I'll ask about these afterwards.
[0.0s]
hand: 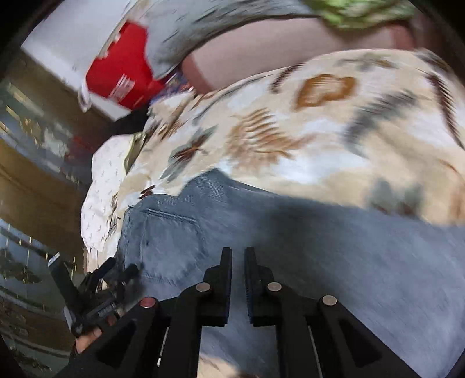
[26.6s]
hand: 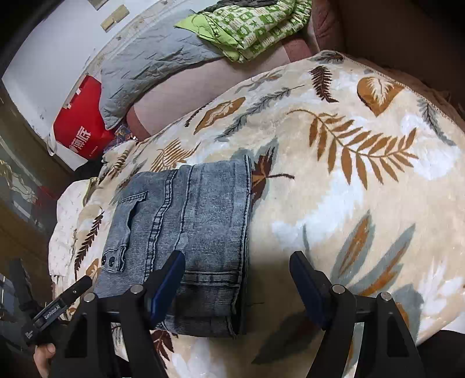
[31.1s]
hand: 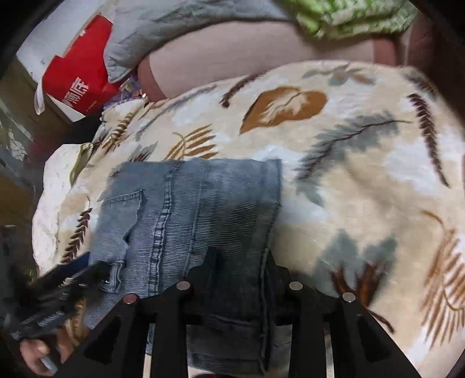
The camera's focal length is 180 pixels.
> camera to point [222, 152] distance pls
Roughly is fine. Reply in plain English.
Somewhere near 256 millimeters.
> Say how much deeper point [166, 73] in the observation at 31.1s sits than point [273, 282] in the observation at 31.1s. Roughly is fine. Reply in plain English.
Close to 322 millimeters.
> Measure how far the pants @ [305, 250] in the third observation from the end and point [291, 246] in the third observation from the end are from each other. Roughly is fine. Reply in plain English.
Somewhere around 16 millimeters.
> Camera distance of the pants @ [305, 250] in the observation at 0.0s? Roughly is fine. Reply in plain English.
Around 162 millimeters.
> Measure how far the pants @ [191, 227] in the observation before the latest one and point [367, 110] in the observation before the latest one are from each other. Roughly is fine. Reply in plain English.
Just about 299 millimeters.
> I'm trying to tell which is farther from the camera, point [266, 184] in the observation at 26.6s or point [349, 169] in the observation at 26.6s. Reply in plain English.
Probably point [266, 184] in the observation at 26.6s.
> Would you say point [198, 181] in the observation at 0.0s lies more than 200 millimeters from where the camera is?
Yes.
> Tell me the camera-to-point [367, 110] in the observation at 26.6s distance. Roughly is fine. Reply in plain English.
The depth is 191 millimeters.
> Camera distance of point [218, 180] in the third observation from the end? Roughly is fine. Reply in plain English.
251 millimeters.
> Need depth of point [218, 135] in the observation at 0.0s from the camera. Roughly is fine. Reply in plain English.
336 millimeters from the camera.
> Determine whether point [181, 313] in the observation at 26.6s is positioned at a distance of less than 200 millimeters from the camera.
Yes.
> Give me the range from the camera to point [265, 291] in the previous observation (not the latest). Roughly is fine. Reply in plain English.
About 137 millimeters.
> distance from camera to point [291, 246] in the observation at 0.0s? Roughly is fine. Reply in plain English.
The camera is 171 millimeters from point [291, 246] in the observation at 0.0s.
